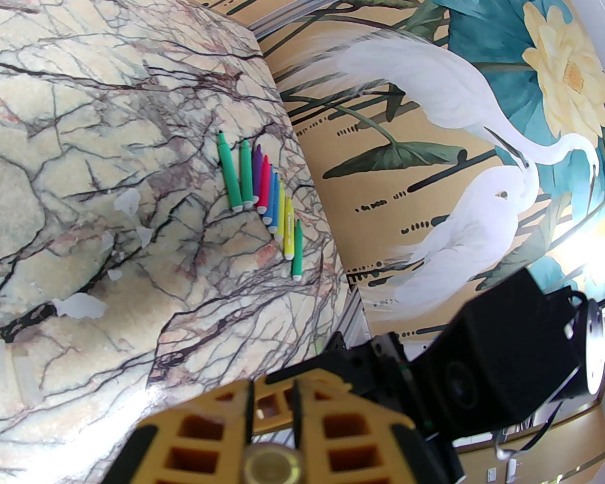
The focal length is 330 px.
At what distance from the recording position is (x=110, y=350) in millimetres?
223

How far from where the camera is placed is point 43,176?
7.73 inches

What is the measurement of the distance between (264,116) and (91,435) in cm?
59.2

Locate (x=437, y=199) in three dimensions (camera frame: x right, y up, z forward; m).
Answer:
(0.322, 0.097, 0.721)

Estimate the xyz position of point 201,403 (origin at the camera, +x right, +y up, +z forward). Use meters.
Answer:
(-0.024, -0.041, 0.071)

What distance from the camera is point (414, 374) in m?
0.14

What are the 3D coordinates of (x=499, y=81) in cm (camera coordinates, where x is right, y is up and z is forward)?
(48.0, 36.9, 58.1)

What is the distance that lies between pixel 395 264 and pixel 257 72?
560 mm

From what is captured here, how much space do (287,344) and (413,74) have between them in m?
0.64

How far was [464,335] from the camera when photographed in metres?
0.08

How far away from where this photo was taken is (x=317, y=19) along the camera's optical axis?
0.68 m

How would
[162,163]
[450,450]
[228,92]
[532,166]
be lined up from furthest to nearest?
[532,166] > [228,92] > [162,163] > [450,450]

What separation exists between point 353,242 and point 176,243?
21.86 inches

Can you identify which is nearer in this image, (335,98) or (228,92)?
(228,92)

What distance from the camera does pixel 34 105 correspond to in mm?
188

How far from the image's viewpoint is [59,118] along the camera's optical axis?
8.43 inches

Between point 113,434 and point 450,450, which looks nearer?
point 450,450

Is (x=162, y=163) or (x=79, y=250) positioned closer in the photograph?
(x=79, y=250)

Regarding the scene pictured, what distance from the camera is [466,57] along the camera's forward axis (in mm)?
593

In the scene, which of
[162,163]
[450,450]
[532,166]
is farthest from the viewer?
[532,166]

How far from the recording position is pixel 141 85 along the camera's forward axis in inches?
12.56

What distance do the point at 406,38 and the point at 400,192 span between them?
38.1 centimetres

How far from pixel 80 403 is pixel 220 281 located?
224 mm
